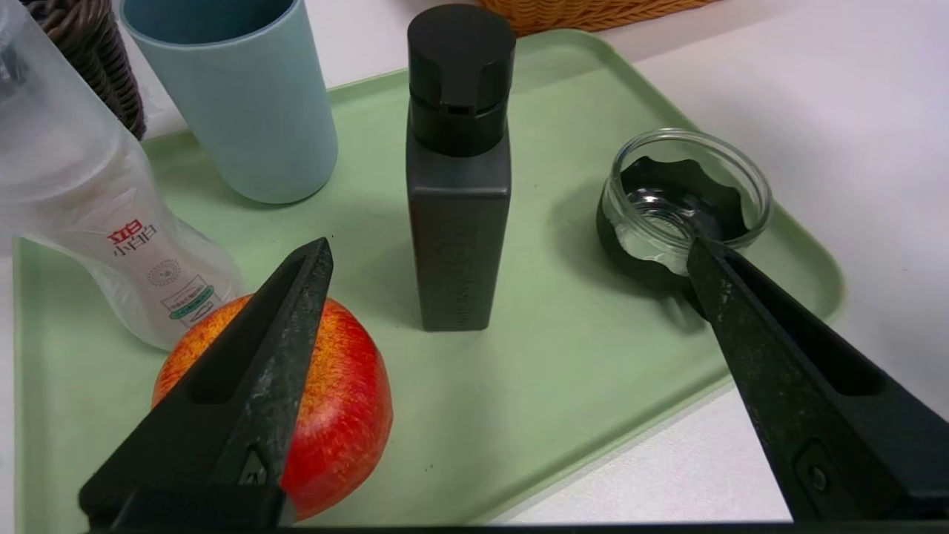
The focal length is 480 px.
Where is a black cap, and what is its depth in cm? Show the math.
Pixel: (460, 35)
Edge pixels: (410, 80), (511, 80)
Span in the image = 511 - 410 = 101 px
Real span ~ 3.1 cm
Depth = focal length * real span / span in the image = 480 * 3.1 / 101 = 14.7 cm
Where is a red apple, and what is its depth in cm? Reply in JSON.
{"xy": [344, 420], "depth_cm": 15.3}
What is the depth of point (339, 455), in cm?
15.2
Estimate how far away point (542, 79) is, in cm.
34.3
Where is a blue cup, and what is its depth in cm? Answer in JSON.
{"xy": [228, 49], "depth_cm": 18.2}
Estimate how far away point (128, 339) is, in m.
0.232
